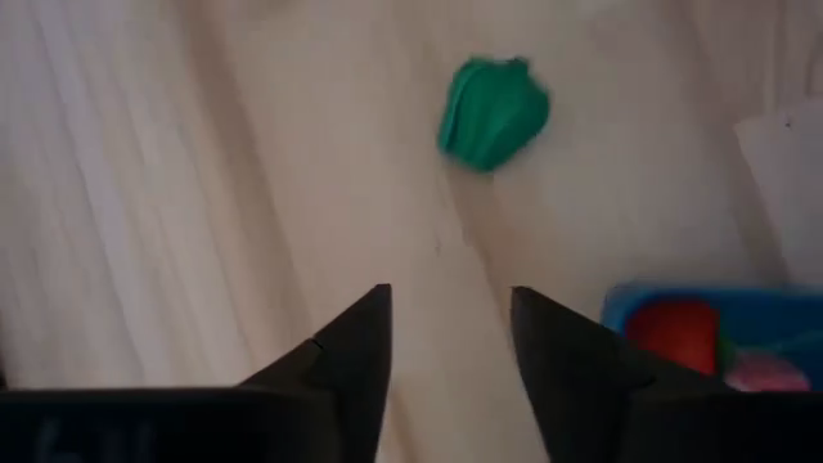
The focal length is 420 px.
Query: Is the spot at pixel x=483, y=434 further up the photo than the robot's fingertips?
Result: no
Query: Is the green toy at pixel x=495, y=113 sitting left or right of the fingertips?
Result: right
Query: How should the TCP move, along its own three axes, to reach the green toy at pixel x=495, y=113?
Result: right by 2.8 cm, up by 4.2 cm and forward by 10.6 cm
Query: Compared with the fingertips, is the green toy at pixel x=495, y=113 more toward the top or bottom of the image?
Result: top
